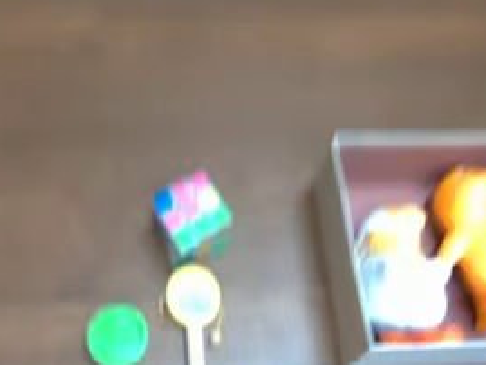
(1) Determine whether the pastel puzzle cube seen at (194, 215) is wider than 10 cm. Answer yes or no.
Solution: no
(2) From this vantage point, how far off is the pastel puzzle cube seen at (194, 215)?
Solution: Somewhere near 52.4 cm.
